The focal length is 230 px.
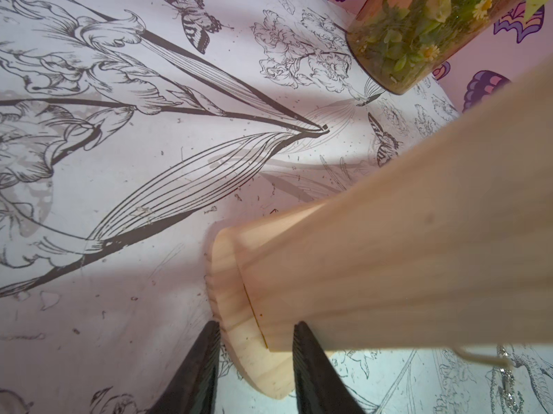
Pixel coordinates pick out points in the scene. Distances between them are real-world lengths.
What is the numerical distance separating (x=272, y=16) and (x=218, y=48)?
0.428 feet

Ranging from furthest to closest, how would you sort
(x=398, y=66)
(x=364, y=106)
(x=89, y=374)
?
(x=398, y=66), (x=364, y=106), (x=89, y=374)

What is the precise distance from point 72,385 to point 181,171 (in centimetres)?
11.0

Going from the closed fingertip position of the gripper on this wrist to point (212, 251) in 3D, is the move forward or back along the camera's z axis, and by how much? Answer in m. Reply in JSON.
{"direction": "forward", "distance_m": 0.040}

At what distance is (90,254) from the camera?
0.353 ft

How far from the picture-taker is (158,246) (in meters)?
0.125

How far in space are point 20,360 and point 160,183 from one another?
9.4 cm

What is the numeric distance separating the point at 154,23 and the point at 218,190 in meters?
0.153

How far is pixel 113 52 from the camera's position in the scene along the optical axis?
0.156m

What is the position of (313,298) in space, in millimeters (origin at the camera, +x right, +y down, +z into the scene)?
(14, 34, 95)

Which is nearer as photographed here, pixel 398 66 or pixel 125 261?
pixel 125 261

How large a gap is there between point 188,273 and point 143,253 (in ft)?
0.086

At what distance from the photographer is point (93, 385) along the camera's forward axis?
92mm

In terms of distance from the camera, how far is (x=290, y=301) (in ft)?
0.346

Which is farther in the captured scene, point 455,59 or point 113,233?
point 455,59

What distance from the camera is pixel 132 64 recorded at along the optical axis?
161 mm

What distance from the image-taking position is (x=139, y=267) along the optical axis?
0.382 ft

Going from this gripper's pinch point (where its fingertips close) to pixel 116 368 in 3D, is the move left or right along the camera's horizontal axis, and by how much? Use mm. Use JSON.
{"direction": "left", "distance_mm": 63}

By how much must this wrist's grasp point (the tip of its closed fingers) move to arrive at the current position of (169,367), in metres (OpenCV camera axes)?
(-0.044, 0.023, 0.013)

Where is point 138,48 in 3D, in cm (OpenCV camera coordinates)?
(-10.7, -11.5, 16.9)

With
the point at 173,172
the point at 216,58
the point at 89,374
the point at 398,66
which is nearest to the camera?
the point at 89,374

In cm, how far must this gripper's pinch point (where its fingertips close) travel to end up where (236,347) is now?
3.5

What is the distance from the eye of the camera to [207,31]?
0.718 ft

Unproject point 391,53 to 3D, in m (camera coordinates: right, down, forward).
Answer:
(0.167, -0.211, 0.353)

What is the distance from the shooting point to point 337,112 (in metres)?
0.282

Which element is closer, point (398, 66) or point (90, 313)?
point (90, 313)
